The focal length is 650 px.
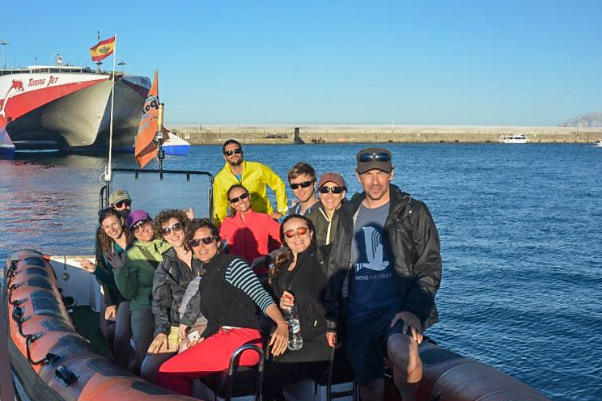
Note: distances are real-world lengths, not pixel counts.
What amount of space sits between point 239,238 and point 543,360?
6.02 metres

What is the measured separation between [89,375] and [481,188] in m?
34.3

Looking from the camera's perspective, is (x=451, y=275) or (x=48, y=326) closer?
(x=48, y=326)

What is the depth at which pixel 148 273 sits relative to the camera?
16.8 ft

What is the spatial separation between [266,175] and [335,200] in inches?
61.9

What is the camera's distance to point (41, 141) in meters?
58.7

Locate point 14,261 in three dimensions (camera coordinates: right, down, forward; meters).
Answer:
(-3.09, 0.66, 6.94)

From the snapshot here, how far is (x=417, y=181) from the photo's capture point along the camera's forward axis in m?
41.5

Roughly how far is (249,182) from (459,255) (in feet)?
37.8

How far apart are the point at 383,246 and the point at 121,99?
49.3 meters

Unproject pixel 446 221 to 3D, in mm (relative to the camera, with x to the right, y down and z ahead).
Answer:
(5100, 726, 22855)

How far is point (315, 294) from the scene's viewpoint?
3.85 m

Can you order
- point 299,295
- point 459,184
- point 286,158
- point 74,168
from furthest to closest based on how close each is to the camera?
point 286,158, point 74,168, point 459,184, point 299,295

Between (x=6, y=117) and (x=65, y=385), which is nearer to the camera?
(x=65, y=385)

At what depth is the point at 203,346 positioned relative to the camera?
385 centimetres

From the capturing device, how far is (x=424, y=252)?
11.3 ft

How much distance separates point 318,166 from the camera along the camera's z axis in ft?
186

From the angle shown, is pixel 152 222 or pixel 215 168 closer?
pixel 152 222

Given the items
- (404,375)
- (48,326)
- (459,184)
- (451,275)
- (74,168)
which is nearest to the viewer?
(404,375)

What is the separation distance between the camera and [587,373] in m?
8.78

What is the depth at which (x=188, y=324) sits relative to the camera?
431cm

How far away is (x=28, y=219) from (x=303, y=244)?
70.6 ft

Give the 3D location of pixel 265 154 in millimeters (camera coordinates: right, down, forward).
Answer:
(-4272, -5637, 78529)
